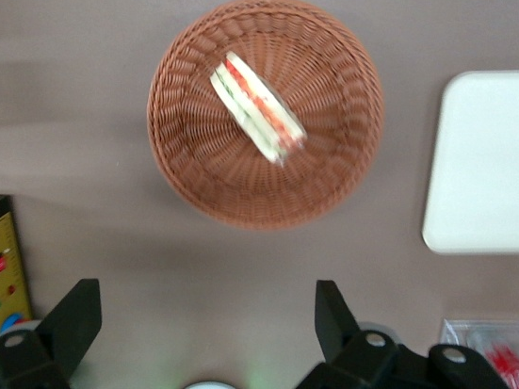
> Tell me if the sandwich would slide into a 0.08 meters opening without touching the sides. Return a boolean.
true
